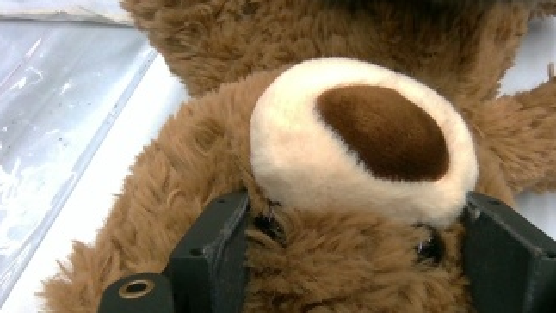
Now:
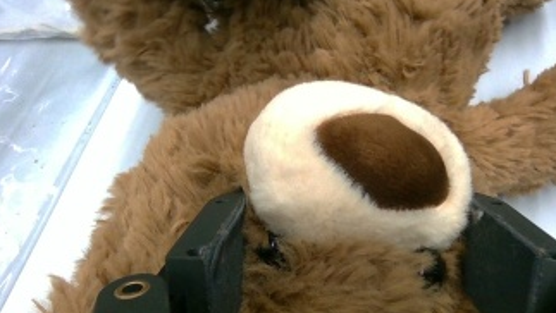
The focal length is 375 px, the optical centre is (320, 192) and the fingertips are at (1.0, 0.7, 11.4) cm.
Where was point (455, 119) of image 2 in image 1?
[474, 109]
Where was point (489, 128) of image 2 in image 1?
[512, 119]
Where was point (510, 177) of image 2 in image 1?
[535, 170]
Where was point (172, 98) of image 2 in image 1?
[199, 81]
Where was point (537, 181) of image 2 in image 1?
out of view
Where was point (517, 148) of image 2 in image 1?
[542, 139]
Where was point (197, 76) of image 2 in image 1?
[225, 63]
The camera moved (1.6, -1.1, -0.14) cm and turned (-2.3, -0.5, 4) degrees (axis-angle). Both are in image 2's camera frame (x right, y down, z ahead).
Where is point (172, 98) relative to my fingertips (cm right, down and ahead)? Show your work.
Same point in image 1: (199, 81)
Lens distortion: small
Without the rotation = (199, 81) rotated by (2.3, 0.5, -4) degrees = (193, 74)
Disparity in y = 74 − 98 = -24 px
Pixels from centre = 74 − 192 = -118 px
Depth = (focal length × move down − pixels from centre × move ahead) / disparity = (375 × (-1.1) − (-118) × (-0.14)) / (-24) = (-412.5 − 16.52) / (-24) = -429.02 / (-24) = 17.9 cm
Right of the camera = (x − centre x) × depth / focal length = (172 − 320) × 17.9 / 375 = -7.1 cm
Down from the camera = (y − centre y) × depth / focal length = (98 − 192) × 17.9 / 375 = -4.5 cm
From the fingertips = (right, down, depth) − fingertips = (-7.1, -4.5, 17.9) − (1.0, 0.7, 11.4) = (-8.1, -5.2, 6.5) cm
Is that point where the fingertips would close? no
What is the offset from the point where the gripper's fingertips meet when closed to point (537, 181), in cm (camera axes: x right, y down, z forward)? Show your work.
Same point in image 1: out of view, so can't triangulate
Estimated depth ≈ 16.3 cm
Right of the camera = (x − centre x) × depth / focal length = (537 − 320) × 16.3 / 375 = 9.4 cm
Down from the camera = (y − centre y) × depth / focal length = (181 − 192) × 16.3 / 375 = -0.5 cm
From the fingertips = (right, down, depth) − fingertips = (9.4, -0.5, 16.3) − (1.0, 0.7, 11.4) = (8.4, -1.2, 4.9) cm
Is that point where the fingertips would close? no
